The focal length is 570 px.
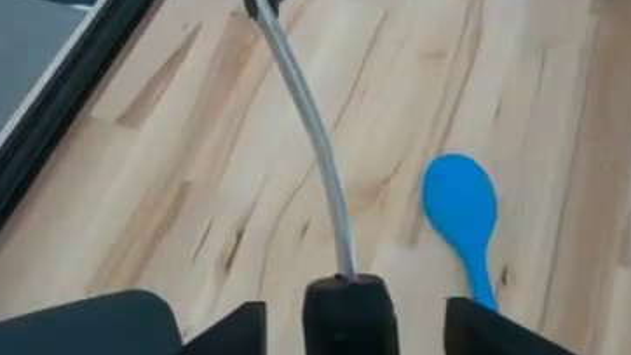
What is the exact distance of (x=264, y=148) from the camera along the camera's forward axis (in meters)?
0.374

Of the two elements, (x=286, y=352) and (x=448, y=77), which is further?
(x=448, y=77)

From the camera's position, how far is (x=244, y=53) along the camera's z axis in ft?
1.377

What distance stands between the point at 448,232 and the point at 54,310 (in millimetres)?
222

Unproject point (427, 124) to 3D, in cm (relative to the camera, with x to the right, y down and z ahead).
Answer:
(7.4, -3.4, 37.7)

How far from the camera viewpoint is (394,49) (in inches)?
16.28

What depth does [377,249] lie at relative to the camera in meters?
0.332

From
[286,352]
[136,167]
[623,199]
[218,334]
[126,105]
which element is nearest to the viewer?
[218,334]

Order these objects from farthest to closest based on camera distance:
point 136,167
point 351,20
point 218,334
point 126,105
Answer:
point 351,20 → point 126,105 → point 136,167 → point 218,334

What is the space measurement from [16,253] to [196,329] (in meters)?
0.128

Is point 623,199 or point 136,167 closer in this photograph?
point 623,199

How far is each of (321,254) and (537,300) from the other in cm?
12.4

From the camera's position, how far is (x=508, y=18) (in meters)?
0.423

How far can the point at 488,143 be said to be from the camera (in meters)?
0.366

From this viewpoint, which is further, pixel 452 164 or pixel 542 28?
pixel 542 28

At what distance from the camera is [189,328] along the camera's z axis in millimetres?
312

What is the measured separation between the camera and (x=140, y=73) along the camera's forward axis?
41.5 cm

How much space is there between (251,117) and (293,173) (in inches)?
2.12

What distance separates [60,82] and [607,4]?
1.302 feet

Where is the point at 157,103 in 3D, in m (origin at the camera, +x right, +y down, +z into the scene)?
(-0.110, -0.051, 0.399)

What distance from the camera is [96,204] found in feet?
1.175

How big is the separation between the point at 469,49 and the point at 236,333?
0.363 metres

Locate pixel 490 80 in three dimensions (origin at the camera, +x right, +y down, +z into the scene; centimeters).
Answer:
(12.0, -6.5, 39.4)
